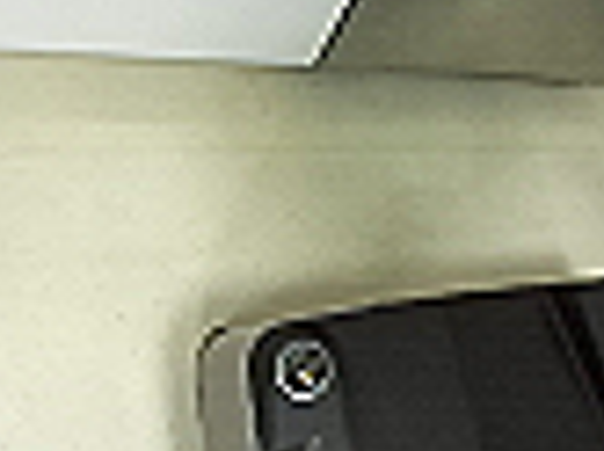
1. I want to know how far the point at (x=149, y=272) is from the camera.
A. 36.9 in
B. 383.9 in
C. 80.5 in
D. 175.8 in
A
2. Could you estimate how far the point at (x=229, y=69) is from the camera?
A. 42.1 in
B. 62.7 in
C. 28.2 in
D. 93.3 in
A
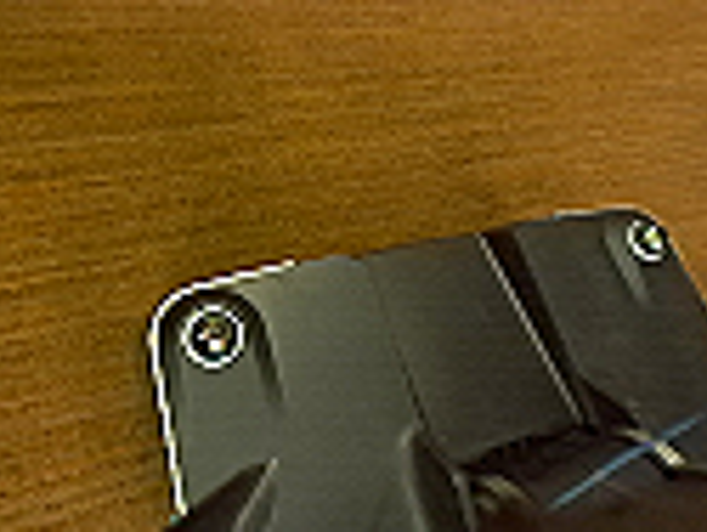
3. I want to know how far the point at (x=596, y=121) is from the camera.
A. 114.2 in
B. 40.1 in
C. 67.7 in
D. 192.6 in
B
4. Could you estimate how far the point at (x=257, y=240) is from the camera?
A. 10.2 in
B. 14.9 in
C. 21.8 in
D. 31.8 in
D
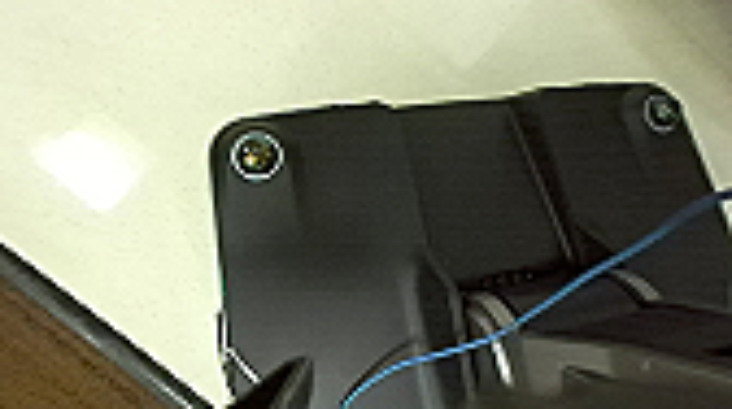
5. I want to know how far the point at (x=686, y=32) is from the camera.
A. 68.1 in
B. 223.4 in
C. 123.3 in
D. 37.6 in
D
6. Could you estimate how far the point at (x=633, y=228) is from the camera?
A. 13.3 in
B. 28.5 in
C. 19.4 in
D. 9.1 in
C
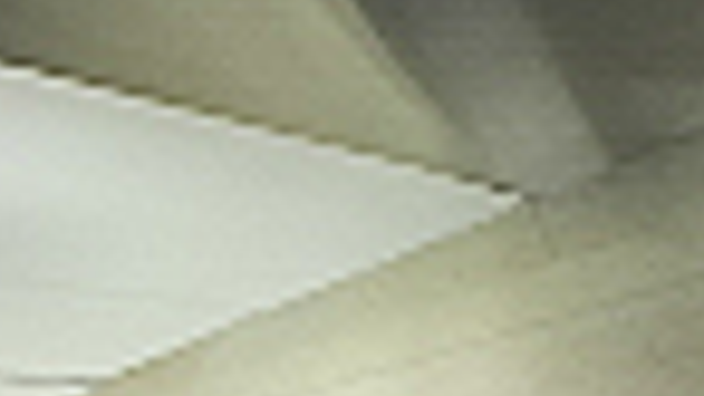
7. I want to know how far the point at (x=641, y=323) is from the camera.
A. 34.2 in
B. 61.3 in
A
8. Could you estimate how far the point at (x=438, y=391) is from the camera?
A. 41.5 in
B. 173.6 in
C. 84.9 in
A
